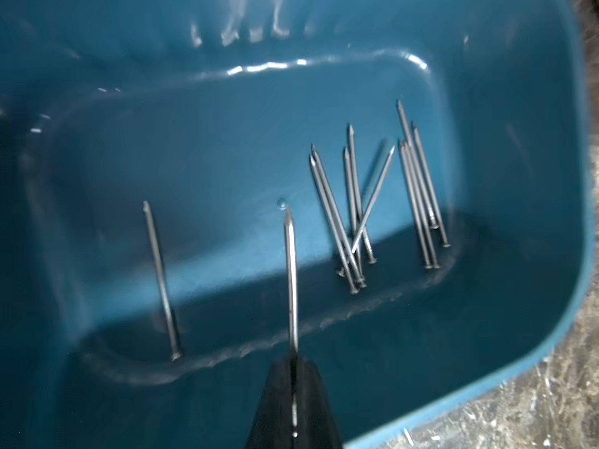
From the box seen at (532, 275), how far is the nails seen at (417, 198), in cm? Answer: About 6.5 centimeters
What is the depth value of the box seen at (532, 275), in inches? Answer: About 5.3 inches
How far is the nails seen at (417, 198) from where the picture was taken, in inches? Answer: About 6.7 inches
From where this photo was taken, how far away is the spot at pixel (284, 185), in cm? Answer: About 15.1 centimeters
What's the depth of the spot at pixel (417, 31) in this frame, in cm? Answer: About 15.3 centimeters
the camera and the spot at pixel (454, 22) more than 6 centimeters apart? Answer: Yes
